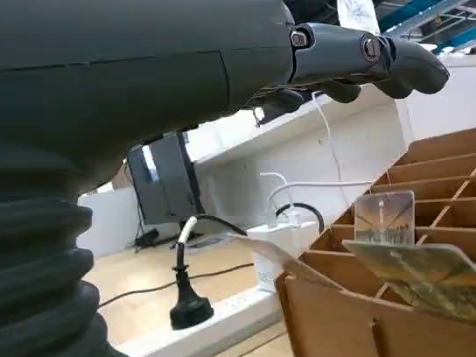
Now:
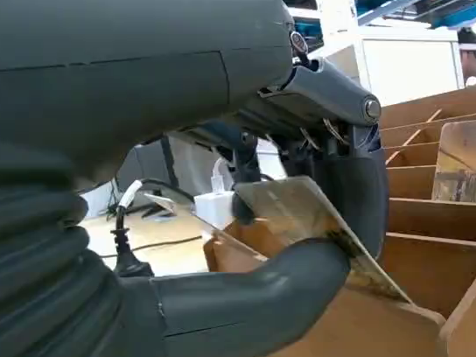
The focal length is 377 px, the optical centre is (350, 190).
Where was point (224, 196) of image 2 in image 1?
[281, 229]
